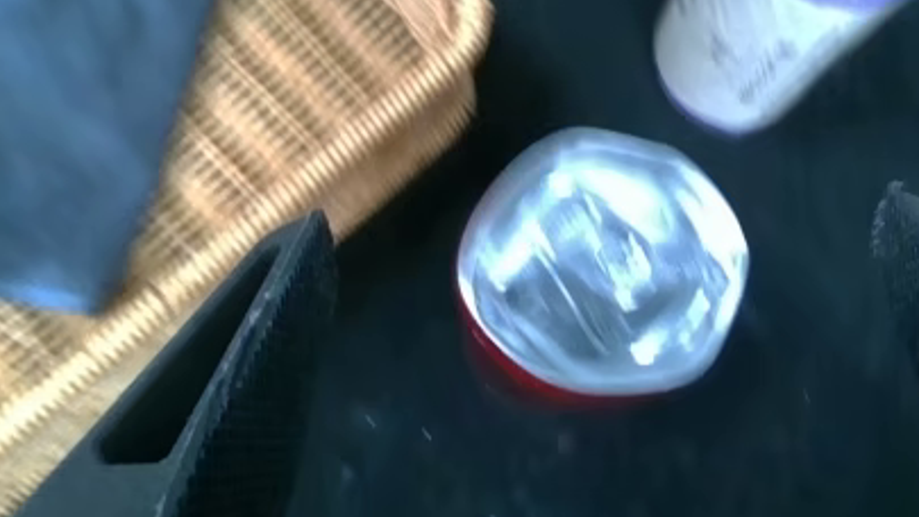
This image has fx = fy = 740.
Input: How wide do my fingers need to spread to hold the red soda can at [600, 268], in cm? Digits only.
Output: 5.6
